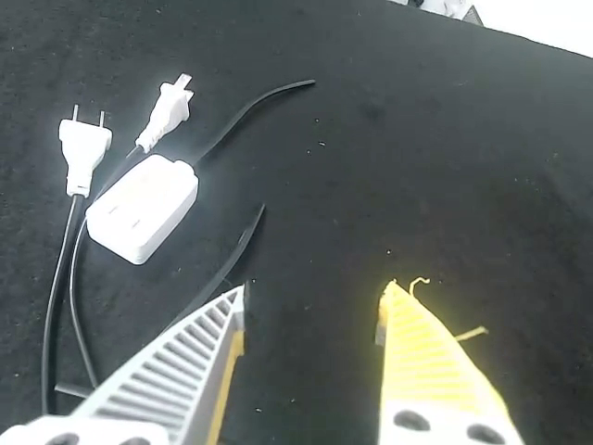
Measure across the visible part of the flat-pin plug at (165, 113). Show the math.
True size ≈ 1.8 cm
Opposite edges: (154, 108), (183, 121)
Apparent size = √((183 − 154)² + (121 − 108)²) = 32 px
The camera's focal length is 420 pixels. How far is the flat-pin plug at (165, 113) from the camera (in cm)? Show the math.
Depth = focal length × true size ÷ apparent size = 420 × 1.8 ÷ 32 = 23.6 cm
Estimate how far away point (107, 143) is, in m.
0.218
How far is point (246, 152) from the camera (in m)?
0.247
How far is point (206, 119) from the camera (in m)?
0.253
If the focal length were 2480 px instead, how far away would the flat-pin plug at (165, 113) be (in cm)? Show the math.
Depth = focal length × true size ÷ apparent size = 2480 × 1.8 ÷ 32 = 139.5 cm
